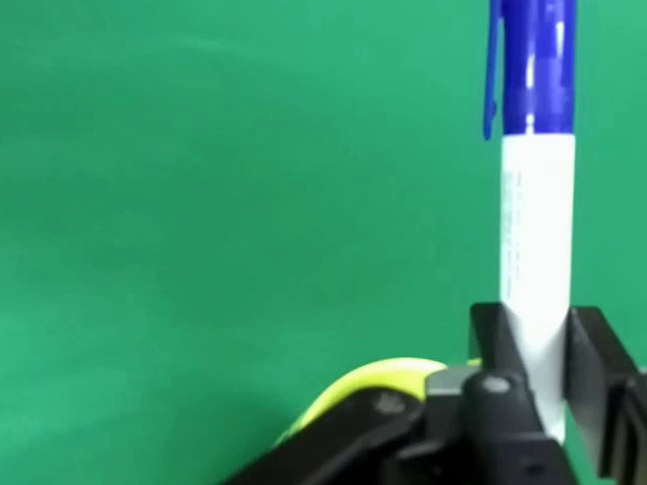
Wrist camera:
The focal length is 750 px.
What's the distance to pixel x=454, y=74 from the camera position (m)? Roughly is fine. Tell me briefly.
It's about 0.46 m away.
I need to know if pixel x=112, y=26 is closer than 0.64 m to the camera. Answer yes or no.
Yes
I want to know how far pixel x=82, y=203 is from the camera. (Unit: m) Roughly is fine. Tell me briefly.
Roughly 0.32 m.
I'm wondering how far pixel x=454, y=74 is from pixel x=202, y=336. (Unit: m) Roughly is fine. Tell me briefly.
roughly 0.24 m
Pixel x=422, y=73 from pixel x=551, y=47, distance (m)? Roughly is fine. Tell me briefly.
Somewhere around 0.29 m.
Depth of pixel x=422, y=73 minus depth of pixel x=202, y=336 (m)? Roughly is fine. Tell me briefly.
It's 0.13 m farther away.
